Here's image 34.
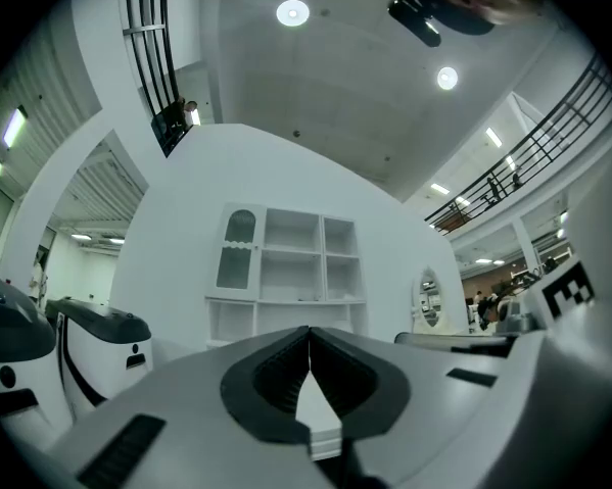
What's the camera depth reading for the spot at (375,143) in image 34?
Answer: ~4.16 m
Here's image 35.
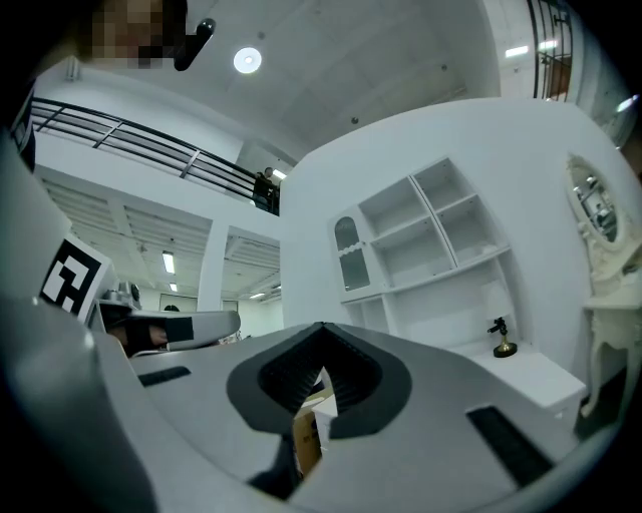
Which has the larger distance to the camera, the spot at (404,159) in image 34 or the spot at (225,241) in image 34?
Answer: the spot at (404,159) in image 34
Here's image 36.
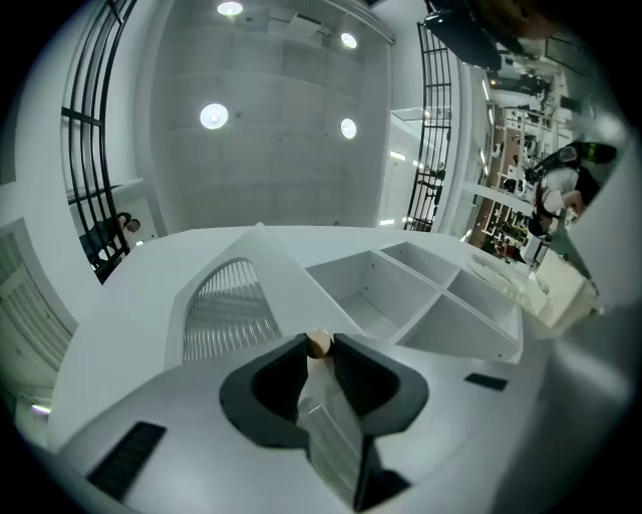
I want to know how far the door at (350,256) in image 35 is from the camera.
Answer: ~0.99 m
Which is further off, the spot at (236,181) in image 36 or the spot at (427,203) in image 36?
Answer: the spot at (427,203) in image 36
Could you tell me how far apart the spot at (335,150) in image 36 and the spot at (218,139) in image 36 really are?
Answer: ~3.40 m
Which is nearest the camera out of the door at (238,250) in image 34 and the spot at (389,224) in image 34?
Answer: the door at (238,250) in image 34
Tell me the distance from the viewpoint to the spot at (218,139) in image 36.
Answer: ~2.72 m
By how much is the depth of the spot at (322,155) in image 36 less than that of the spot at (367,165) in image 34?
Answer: 0.71 m
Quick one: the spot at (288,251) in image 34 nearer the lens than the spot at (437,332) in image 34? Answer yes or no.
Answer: yes
